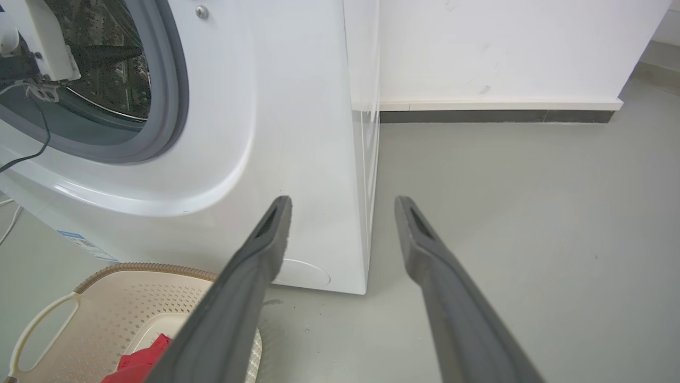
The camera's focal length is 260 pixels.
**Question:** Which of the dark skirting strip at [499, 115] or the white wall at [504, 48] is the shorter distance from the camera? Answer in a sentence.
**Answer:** Weighing the dark skirting strip at [499, 115] against the white wall at [504, 48] for camera distance, the nearer is the white wall.

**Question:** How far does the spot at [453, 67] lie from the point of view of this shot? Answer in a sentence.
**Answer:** The depth at the spot at [453, 67] is 72.8 cm.

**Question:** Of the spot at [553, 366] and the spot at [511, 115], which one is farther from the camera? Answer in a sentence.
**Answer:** Of the spot at [511, 115] and the spot at [553, 366], the more remote from the camera is the spot at [511, 115].

